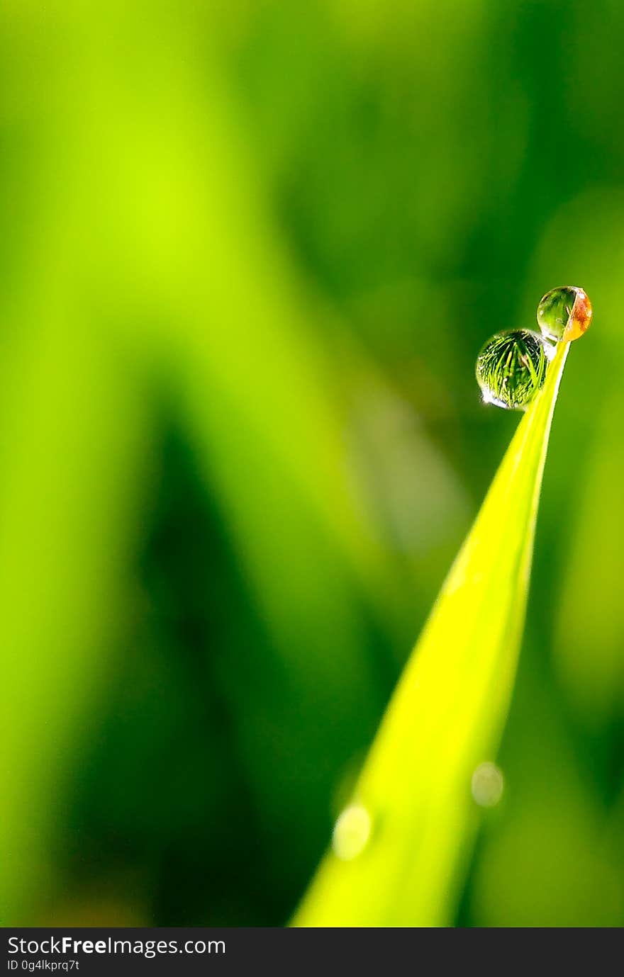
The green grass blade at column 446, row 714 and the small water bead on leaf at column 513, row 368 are 0.5 inches apart.
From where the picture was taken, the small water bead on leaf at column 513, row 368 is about 1.3 inches away.
